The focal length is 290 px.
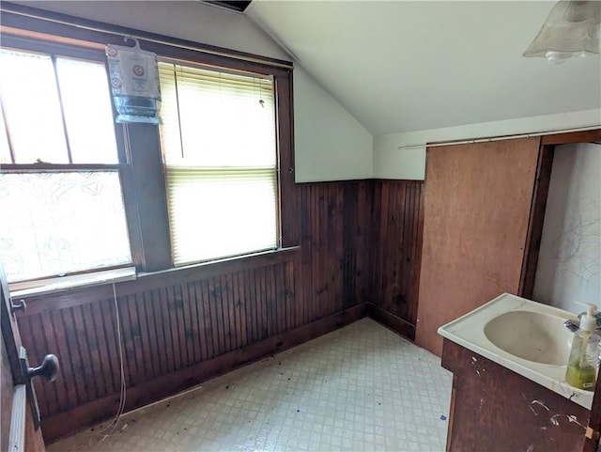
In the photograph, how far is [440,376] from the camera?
214 cm

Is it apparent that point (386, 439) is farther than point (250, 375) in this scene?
No

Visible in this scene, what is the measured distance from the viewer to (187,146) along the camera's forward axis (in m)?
1.88

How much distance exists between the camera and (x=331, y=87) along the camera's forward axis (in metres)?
2.25

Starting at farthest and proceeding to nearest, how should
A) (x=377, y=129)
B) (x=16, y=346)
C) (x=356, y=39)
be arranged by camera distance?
(x=377, y=129)
(x=356, y=39)
(x=16, y=346)

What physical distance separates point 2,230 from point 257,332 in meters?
1.67

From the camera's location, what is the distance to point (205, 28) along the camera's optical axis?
5.90 ft

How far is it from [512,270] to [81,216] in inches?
101

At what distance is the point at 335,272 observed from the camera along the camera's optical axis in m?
2.71

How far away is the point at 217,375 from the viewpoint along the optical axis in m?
2.18

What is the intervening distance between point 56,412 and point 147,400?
0.47 meters

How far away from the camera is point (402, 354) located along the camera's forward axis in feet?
7.86

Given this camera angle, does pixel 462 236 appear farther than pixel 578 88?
Yes

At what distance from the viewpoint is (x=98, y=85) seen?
1.61 metres

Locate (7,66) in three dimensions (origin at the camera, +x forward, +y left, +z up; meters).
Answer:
(1.41, 1.42, 0.77)

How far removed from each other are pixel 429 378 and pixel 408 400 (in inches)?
12.0

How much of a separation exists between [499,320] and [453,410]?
18.3 inches

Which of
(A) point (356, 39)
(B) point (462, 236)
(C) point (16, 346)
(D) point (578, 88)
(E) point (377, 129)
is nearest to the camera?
(C) point (16, 346)

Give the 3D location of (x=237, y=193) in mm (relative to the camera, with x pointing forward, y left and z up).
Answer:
(2105, 458, 237)

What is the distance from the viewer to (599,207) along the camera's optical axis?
4.83 ft

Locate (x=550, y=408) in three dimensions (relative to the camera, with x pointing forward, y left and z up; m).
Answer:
(1.00, -0.86, -0.63)

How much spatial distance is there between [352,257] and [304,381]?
3.80 ft

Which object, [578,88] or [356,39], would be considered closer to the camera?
[578,88]
